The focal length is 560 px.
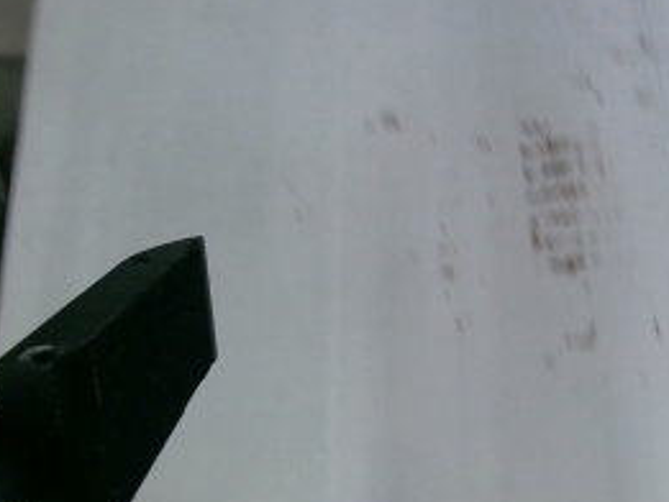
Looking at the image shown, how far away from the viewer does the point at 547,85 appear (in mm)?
254

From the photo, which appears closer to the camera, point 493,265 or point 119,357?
point 119,357

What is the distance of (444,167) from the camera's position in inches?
9.72

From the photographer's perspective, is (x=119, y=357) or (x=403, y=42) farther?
(x=403, y=42)

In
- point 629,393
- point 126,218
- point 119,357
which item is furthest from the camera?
point 126,218

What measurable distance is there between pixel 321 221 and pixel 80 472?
0.182m

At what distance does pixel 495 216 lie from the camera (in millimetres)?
241

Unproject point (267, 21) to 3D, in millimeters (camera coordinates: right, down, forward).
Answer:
(-31, -109, 266)

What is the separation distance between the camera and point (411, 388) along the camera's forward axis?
227mm

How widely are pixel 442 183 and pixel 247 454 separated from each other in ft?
0.455

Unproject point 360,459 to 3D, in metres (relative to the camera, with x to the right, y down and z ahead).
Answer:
(0.011, 0.082, 0.222)

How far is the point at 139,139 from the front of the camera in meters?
0.255

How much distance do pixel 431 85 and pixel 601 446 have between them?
175 mm

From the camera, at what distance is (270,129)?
0.832ft

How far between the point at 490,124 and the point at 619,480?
0.162m

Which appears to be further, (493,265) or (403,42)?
(403,42)

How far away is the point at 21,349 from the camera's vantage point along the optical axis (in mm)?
67

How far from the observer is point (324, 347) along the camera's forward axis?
23.2 cm

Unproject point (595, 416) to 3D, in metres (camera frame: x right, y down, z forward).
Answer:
(0.109, 0.069, 0.221)

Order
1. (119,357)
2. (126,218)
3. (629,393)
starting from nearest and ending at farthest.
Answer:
(119,357) < (629,393) < (126,218)

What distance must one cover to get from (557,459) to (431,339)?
0.230ft

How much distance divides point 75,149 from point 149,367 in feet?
0.667

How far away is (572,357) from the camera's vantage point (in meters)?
0.227
